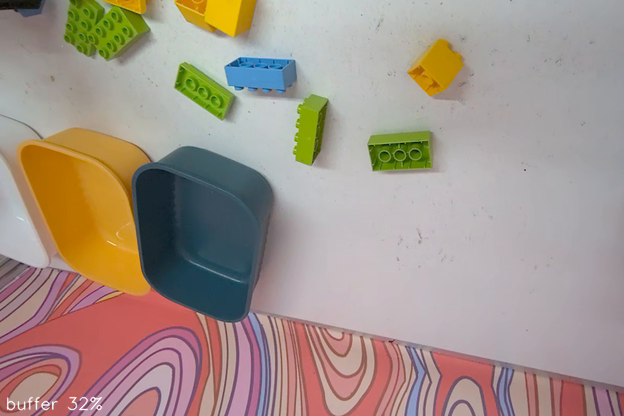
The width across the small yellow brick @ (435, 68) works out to 4.2 cm.
